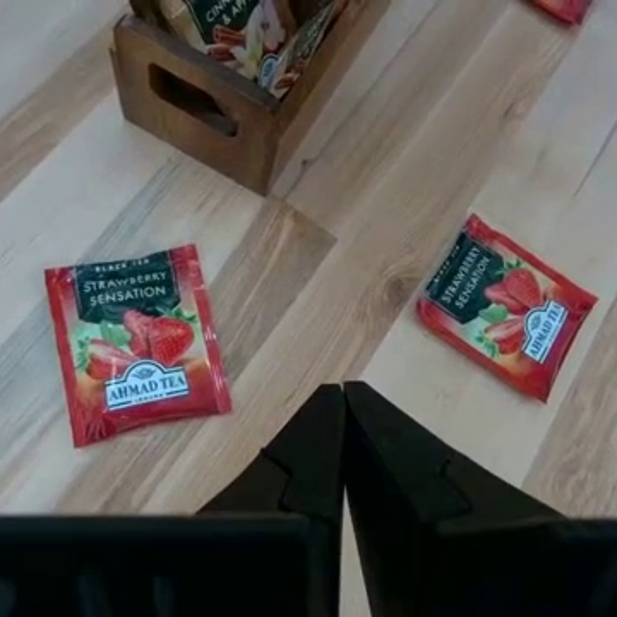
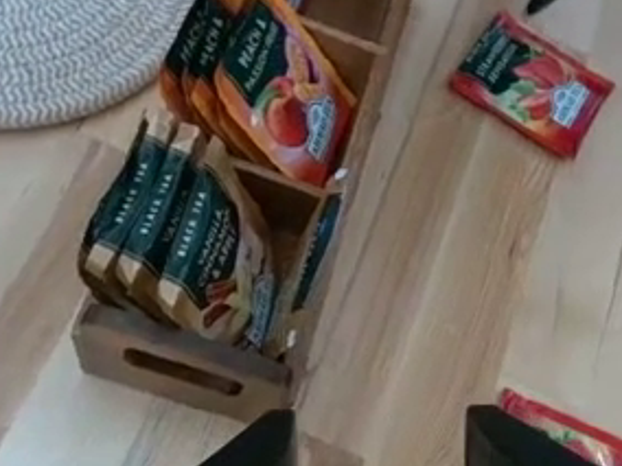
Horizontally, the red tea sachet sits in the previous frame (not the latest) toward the left.
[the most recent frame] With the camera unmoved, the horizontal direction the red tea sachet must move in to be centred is left.
